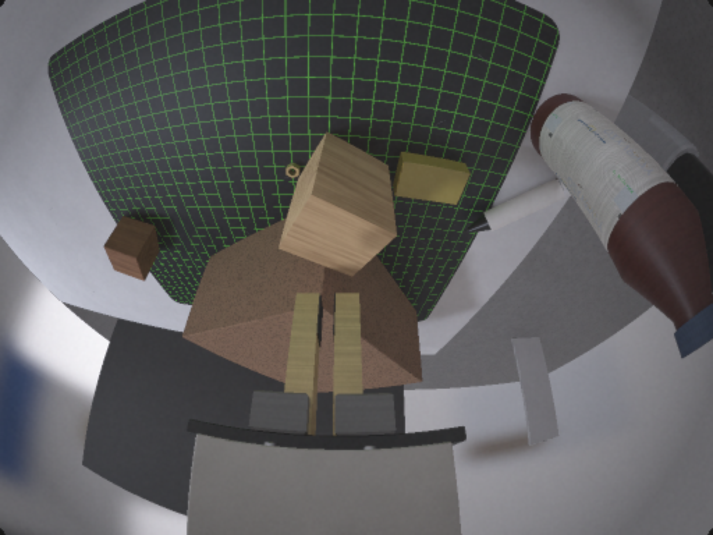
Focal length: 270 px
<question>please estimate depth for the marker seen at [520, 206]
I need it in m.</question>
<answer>That's 0.196 m.</answer>
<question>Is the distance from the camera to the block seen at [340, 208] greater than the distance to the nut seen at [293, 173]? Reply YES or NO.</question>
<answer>NO.</answer>
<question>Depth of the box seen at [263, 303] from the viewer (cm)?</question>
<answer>18.4 cm, roughly.</answer>
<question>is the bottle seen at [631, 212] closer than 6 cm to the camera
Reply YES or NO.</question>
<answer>NO.</answer>
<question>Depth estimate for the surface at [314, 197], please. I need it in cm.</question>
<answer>Approximately 12.8 cm.</answer>
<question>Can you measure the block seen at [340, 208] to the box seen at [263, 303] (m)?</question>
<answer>Around 0.093 m.</answer>
